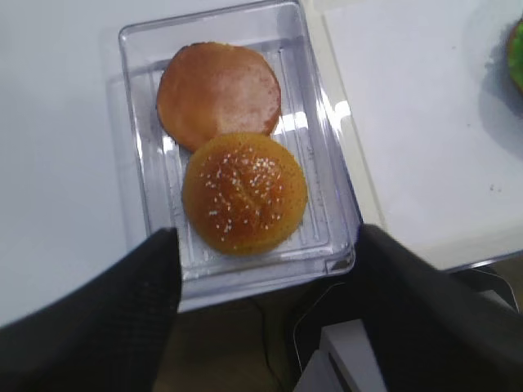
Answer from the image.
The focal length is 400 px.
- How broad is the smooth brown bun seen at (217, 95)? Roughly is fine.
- 4 inches
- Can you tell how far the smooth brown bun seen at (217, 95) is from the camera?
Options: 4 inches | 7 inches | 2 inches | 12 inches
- 12 inches
